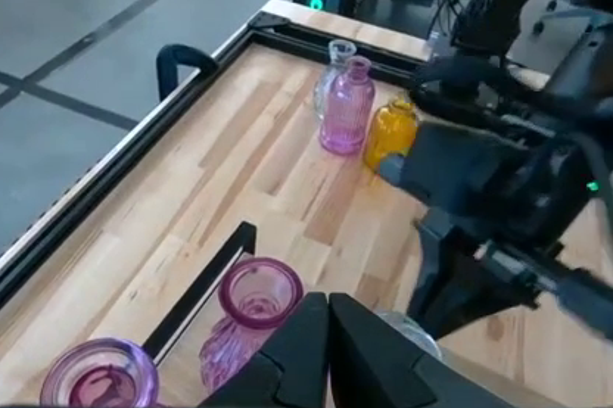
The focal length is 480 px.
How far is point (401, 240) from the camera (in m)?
0.581
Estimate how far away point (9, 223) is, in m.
1.607
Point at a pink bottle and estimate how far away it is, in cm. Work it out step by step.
Pixel: (342, 133)
Edges: (338, 154), (360, 56)
Span in the image = sqrt((360 - 338)^2 + (154 - 56)^2) = 100 px
Real span ≈ 13.2 cm
Depth = focal length * real span / span in the image = 480 * 13.2 / 100 = 63.4 cm
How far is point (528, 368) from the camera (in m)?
0.484
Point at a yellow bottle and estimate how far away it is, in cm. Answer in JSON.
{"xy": [392, 136], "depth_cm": 61.5}
